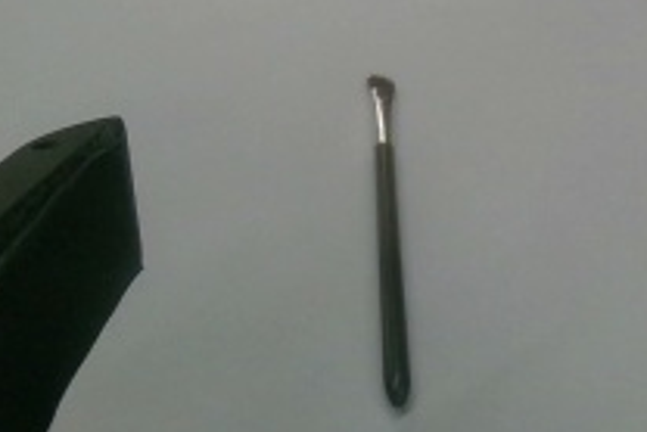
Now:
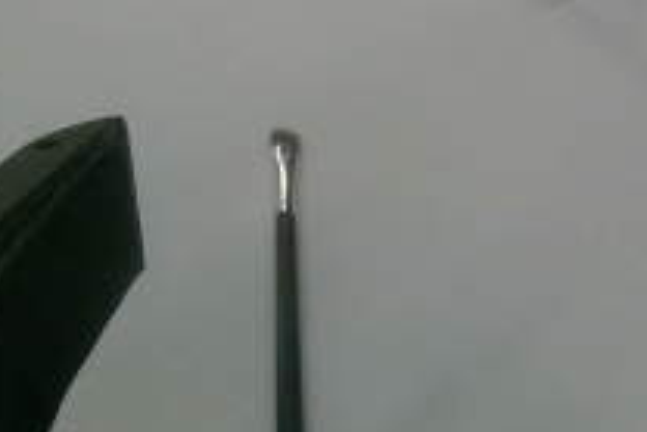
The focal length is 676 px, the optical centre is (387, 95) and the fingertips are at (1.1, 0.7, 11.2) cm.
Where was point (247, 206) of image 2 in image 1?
[340, 144]
